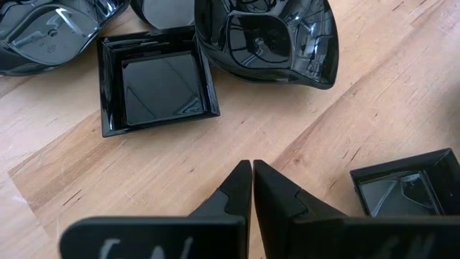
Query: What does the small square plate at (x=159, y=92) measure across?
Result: Roughly 6.3 centimeters
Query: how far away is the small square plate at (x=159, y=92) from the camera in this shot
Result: Roughly 14.3 centimeters
